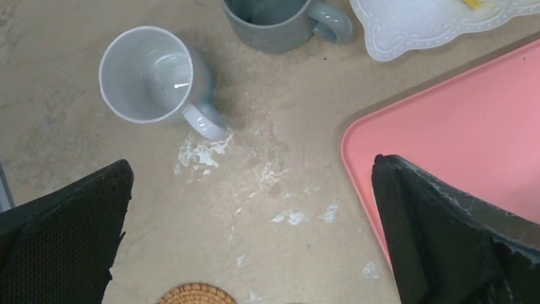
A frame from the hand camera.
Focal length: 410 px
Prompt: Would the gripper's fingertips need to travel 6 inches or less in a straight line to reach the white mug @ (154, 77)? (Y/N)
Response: N

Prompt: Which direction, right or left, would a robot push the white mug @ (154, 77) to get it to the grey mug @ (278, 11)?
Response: right

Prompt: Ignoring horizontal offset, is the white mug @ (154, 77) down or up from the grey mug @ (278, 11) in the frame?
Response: down

